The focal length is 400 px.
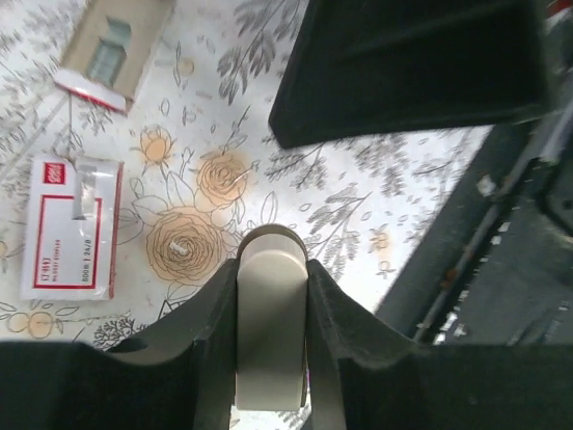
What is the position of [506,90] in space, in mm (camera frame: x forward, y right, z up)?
(87, 47, 27)

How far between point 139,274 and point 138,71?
10.7 cm

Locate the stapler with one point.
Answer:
(271, 348)

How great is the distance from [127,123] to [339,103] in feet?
0.45

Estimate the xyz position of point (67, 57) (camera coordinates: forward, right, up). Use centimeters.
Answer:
(20.6, -11.3, 8.1)

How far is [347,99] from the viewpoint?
0.12 meters

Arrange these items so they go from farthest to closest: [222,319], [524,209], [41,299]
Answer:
[524,209] → [41,299] → [222,319]

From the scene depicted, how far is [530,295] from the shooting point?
0.25 meters

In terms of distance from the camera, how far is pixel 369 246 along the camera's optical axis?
234mm

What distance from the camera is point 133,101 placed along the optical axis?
211mm

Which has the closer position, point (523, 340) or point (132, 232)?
point (132, 232)

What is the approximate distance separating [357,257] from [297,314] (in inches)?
4.70

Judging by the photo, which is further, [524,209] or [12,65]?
[524,209]

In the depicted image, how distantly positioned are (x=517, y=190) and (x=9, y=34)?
308mm

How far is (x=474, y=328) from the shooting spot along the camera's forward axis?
0.24 metres

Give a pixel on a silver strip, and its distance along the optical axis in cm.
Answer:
[82, 193], 18.7 cm

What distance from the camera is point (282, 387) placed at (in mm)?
123

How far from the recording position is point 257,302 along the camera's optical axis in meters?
0.12

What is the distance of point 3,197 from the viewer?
0.19 m
